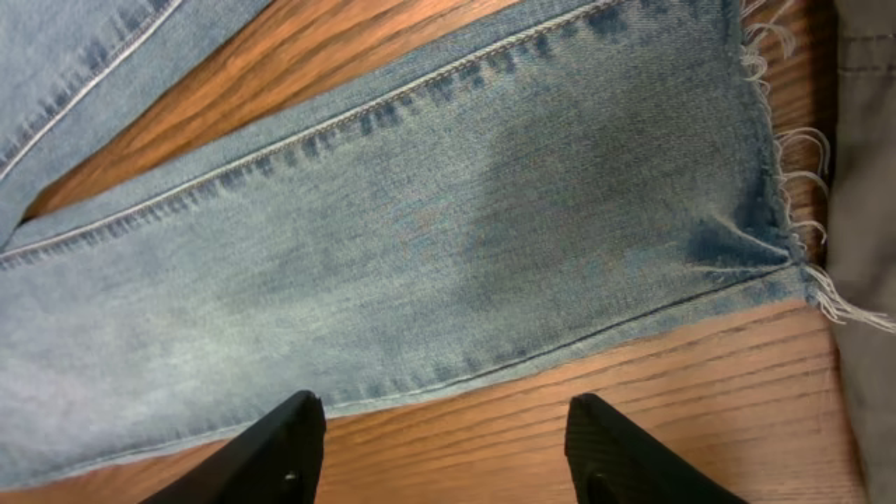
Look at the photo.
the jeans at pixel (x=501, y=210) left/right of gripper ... right
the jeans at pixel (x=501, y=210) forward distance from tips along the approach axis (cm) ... 10
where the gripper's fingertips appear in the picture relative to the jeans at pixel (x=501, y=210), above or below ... below
